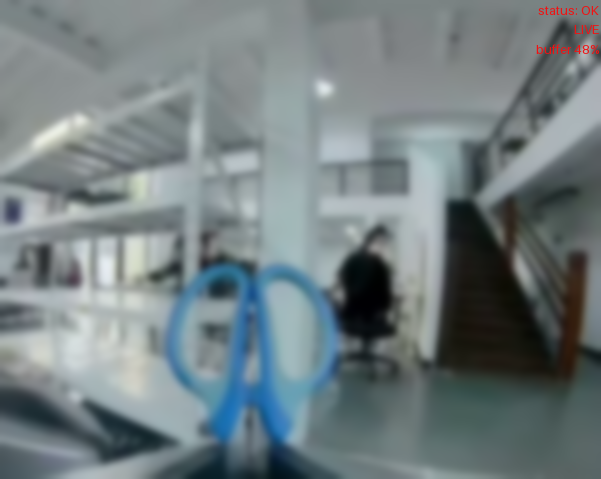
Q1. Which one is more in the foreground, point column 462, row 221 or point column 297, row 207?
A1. Point column 297, row 207.

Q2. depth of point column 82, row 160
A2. 1.52 m.

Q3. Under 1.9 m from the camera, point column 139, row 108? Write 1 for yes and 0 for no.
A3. 1

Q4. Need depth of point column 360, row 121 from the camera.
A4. 7.26 m.

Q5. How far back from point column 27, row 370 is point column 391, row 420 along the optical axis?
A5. 0.85 m.

